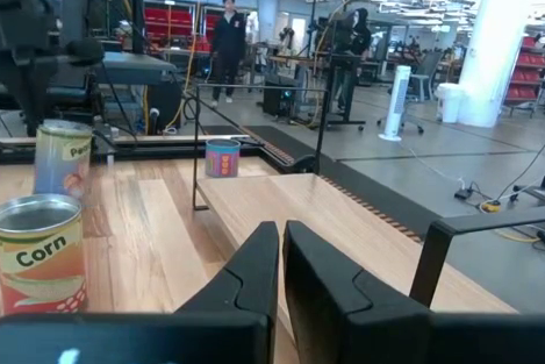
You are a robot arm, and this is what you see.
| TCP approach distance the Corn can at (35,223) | 177 mm. |
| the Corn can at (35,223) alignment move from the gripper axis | 181 mm to the left, then 88 mm down. |
